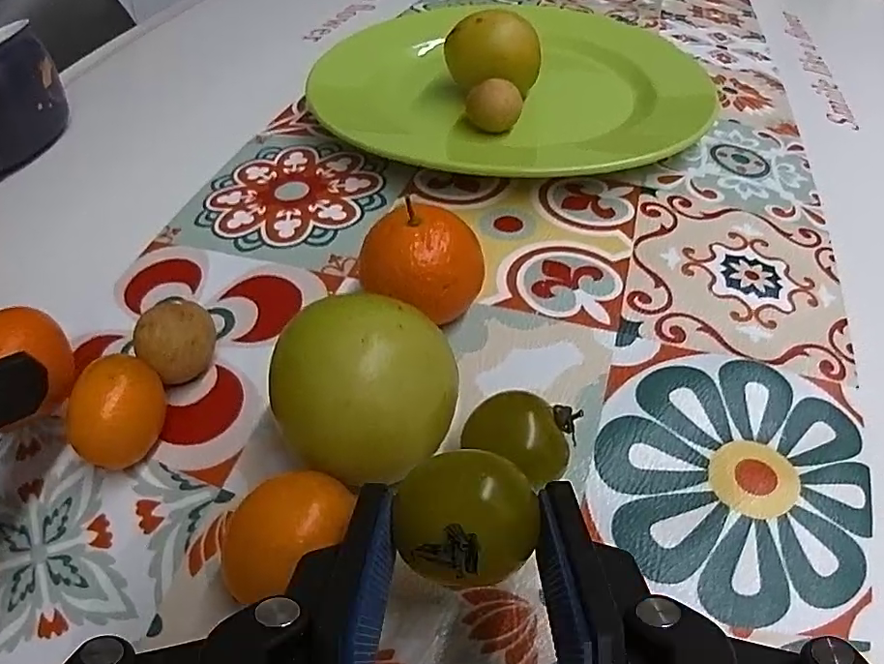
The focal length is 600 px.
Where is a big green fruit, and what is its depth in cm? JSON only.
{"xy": [363, 389], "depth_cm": 13.3}
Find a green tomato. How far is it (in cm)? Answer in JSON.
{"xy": [467, 518], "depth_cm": 10.8}
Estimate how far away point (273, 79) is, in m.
0.343
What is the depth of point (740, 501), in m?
0.154
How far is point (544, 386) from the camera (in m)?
0.183
